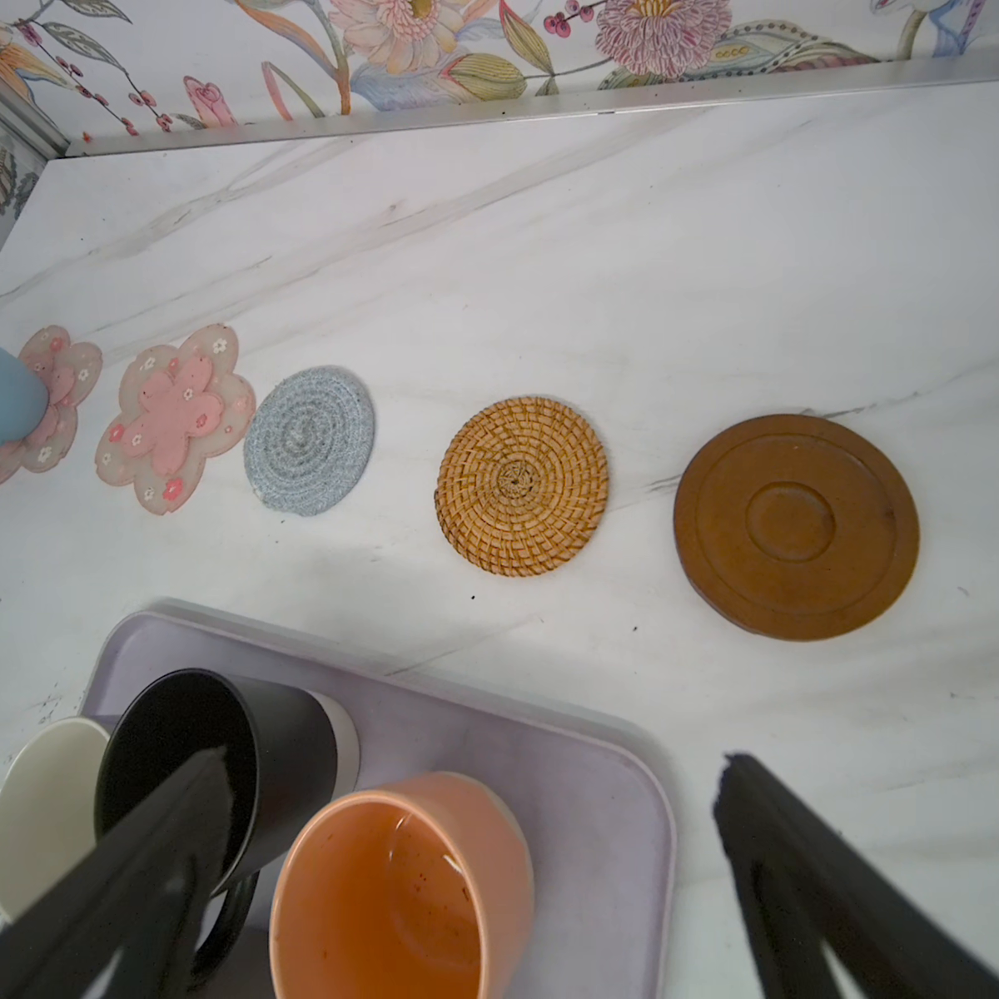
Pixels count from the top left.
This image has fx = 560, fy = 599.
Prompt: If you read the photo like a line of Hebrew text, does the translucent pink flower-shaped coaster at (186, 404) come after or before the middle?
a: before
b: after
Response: b

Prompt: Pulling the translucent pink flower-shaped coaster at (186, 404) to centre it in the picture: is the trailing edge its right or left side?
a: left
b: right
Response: a

